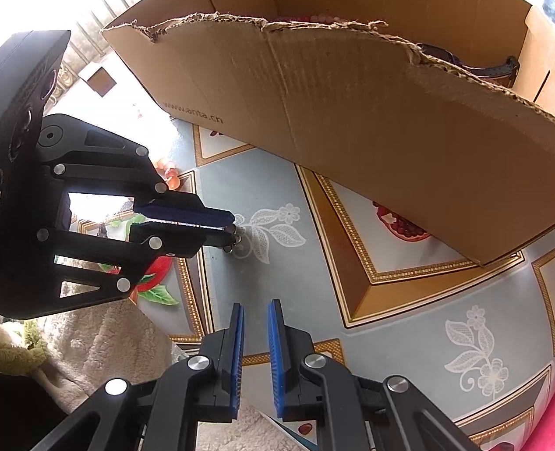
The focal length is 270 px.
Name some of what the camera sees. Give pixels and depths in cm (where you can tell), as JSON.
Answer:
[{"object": "box", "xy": [388, 109], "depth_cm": 9.0}, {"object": "dark strap", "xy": [494, 71]}]

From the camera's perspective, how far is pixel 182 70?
0.142 meters

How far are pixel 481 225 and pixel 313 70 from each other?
10.4 cm

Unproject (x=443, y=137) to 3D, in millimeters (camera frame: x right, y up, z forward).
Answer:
(62, 33, 82)

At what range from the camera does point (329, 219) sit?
16.3 centimetres

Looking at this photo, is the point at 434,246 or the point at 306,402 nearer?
the point at 306,402

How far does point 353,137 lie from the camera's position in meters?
0.119

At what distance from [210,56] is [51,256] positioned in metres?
0.127

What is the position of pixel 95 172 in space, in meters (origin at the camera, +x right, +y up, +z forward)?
(-0.094, 0.030, 0.115)

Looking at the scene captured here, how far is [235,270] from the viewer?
0.530ft

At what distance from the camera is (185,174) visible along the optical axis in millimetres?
200

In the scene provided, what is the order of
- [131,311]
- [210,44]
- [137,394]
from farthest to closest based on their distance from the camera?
[131,311]
[210,44]
[137,394]

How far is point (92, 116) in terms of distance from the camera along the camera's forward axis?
11.04 inches

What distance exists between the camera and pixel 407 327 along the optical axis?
130mm

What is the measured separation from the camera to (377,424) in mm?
60

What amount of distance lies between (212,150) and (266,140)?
2.08 inches

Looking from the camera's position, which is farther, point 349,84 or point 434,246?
point 434,246

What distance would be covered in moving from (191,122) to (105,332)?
247 mm
